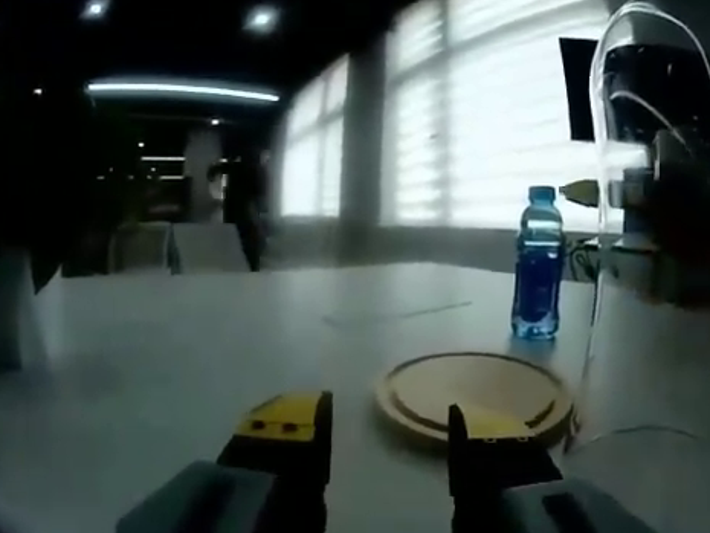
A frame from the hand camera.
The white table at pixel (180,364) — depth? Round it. 31 cm
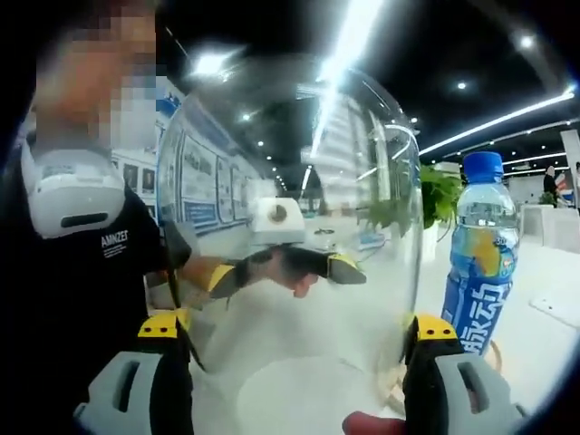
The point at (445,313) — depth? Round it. 12 cm
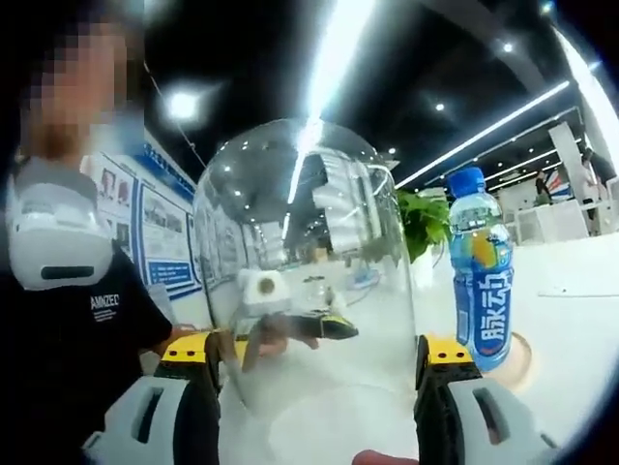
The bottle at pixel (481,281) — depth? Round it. 13 cm
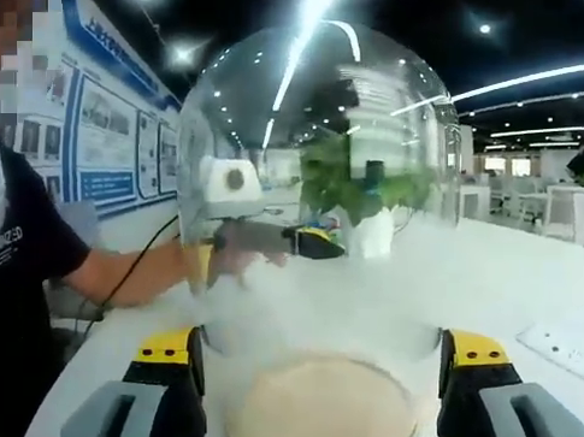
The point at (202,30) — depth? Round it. 230 cm
